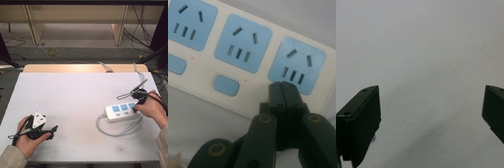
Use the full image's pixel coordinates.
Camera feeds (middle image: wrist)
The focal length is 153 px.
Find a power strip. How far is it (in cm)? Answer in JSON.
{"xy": [234, 59], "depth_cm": 10.8}
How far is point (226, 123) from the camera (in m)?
0.140
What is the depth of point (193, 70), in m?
0.109
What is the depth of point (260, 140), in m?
0.057
